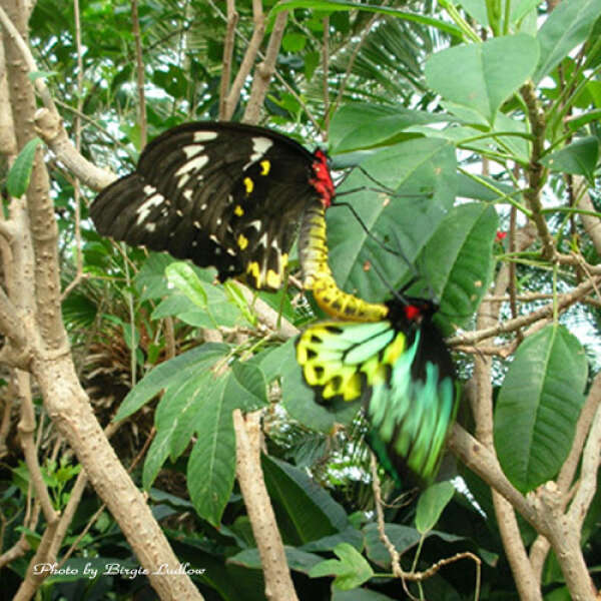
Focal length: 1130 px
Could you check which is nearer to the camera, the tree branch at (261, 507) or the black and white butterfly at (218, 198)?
From the camera's viewpoint, the closer of the tree branch at (261, 507) and the black and white butterfly at (218, 198) is the black and white butterfly.

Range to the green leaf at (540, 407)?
Relative to the camera, the green leaf at (540, 407) sits at a depth of 0.374 meters.

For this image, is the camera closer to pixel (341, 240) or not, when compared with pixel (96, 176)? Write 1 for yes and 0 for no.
1

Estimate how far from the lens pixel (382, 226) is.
Along the camera's viewing axis, pixel (382, 226) is 0.383 meters out.

